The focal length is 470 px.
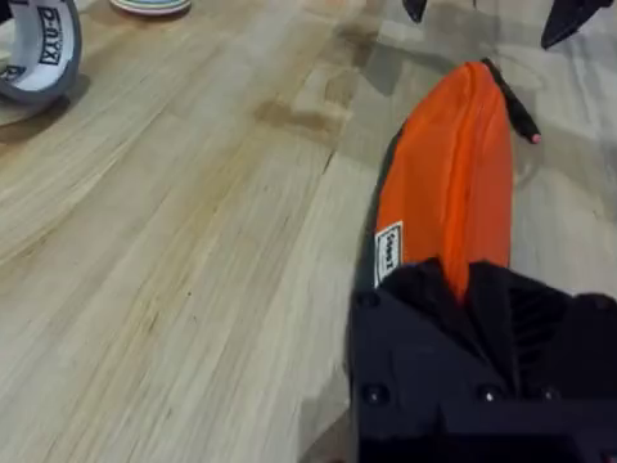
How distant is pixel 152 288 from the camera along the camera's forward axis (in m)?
0.27

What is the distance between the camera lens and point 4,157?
1.066ft

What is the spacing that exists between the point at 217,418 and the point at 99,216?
0.15 meters

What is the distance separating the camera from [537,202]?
351 millimetres

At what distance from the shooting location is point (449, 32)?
0.53 meters

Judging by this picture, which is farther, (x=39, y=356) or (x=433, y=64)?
(x=433, y=64)

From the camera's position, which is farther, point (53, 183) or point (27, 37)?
point (27, 37)

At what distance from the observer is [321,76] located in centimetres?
43.6

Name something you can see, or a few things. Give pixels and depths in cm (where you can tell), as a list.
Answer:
- white label (387, 251)
- tape roll (14, 52): 36.1 cm

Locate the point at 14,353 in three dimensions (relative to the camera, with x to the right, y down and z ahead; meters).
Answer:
(-0.142, 0.059, 0.237)

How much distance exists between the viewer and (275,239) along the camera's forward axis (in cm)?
30.0

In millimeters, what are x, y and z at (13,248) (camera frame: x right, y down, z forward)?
(-166, 10, 277)

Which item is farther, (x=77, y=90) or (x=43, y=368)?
(x=77, y=90)

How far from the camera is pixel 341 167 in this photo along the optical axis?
13.92 inches

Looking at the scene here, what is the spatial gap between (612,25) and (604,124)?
0.27m

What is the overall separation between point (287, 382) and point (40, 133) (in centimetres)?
25.3

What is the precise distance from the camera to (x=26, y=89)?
1.075ft

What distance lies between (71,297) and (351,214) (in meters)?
0.17
